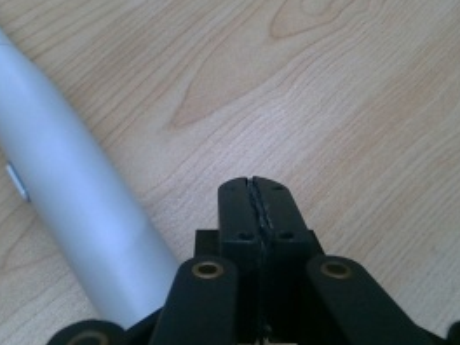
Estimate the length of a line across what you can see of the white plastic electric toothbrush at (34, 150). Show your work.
Physical size ≈ 2.7 cm
Edge pixels: (7, 169), (80, 121)
Size in pixels = √((80 − 7)² + (169 − 121)²) = 87 px
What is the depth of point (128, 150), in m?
0.13
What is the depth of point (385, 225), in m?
0.13
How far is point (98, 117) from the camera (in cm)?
13.3
